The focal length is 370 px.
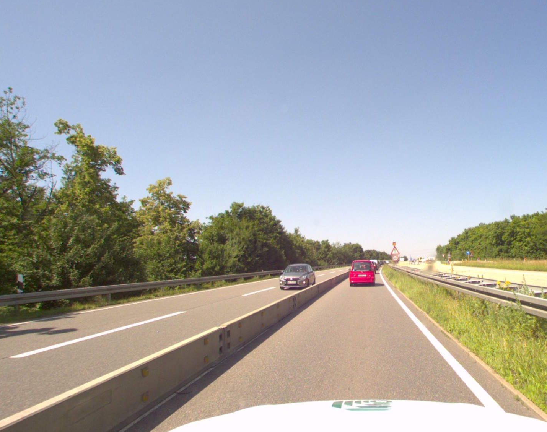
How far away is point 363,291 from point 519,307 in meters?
13.8

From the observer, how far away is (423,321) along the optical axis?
8461mm

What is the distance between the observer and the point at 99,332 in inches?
381

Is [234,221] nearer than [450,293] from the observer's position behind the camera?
No

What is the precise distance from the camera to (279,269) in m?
50.9

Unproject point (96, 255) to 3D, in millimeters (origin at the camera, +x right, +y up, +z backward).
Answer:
(-8475, -2102, -20765)

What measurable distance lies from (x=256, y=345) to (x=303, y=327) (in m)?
2.04

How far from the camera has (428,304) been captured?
376 inches

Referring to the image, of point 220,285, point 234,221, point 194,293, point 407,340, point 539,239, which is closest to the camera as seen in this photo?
point 407,340

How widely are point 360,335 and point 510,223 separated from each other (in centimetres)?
7933

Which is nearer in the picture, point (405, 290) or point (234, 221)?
point (405, 290)

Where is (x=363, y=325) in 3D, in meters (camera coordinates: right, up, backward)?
(2.15, -2.59, -8.46)

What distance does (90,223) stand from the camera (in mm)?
22016

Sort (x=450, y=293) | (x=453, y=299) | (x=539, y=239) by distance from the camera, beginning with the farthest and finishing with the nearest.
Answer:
(x=539, y=239)
(x=450, y=293)
(x=453, y=299)

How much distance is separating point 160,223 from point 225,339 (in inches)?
1240

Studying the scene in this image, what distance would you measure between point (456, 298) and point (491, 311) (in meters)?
4.16

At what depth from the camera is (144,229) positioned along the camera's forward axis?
33.8 metres

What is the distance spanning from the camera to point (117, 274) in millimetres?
21603

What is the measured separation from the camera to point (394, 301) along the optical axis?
1313 centimetres

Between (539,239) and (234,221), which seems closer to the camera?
(234,221)

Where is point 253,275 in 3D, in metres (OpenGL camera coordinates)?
(-1.62, -5.40, -34.34)

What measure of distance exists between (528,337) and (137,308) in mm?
13356

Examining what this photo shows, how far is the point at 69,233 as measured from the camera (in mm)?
20498
